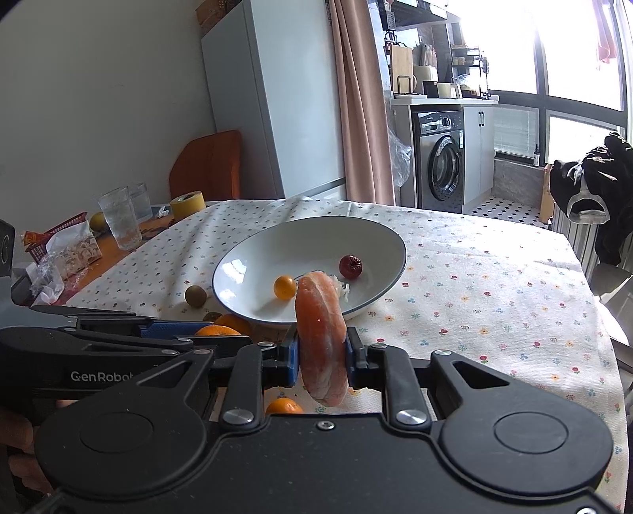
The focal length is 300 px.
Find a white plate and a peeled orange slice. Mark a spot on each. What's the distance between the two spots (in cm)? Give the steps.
White plate: at (253, 265), depth: about 34.9 cm
Peeled orange slice: at (321, 336), depth: about 11.9 cm
Gap in the image plane: about 8.9 cm
Depth gap = 34.9 - 11.9 = 23.0 cm
Straight-line distance = sqrt(gap in the image plane^2 + depth gap^2) = sqrt(8.9^2 + 23.0^2) = 24.7 cm
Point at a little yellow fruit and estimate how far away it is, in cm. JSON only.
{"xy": [285, 287], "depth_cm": 29.5}
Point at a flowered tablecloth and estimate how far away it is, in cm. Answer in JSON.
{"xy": [495, 285], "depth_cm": 27.5}
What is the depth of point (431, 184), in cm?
168.6
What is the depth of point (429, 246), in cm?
36.5
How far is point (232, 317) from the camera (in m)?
0.245
